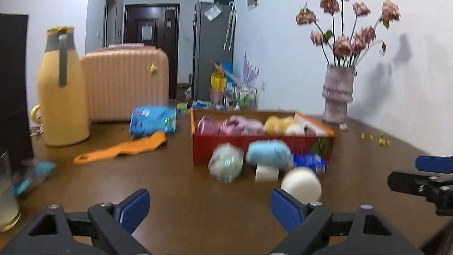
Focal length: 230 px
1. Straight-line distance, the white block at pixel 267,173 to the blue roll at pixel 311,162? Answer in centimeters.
roughly 10 cm
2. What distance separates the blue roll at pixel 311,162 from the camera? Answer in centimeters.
Estimated at 44 cm.
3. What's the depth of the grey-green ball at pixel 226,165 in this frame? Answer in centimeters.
Estimated at 41 cm.
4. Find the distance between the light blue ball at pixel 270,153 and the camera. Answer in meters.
Roughly 0.41 m.
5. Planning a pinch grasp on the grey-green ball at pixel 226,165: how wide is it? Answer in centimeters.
Best guess: 6 cm.
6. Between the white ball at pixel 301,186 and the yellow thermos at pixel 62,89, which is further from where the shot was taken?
That would be the yellow thermos.
